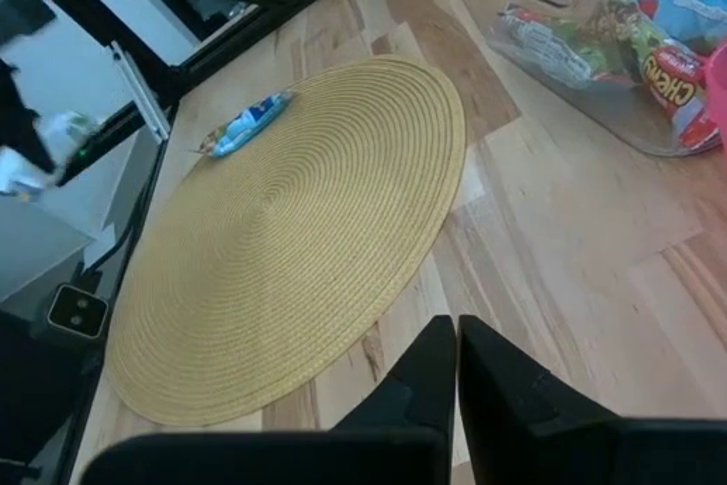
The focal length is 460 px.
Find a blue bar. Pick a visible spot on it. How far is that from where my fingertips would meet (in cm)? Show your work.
Where the fingertips would meet: pixel (456, 330), depth ≈ 10.9 cm
Blue bar: pixel (246, 125), depth ≈ 48.0 cm
Ahead = object depth - fingertip depth = 48.0 - 10.9 = 37.1 cm
Right of the fingertips ≈ -18.5 cm
Down from the fingertips ≈ -15.3 cm
Total distance = √(ahead² + right² + down²) = √(37.1² + (-18.5)² + (-15.3)²) = 44.2 cm
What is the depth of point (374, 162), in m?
0.356
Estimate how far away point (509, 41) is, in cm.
33.7
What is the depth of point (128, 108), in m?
0.731
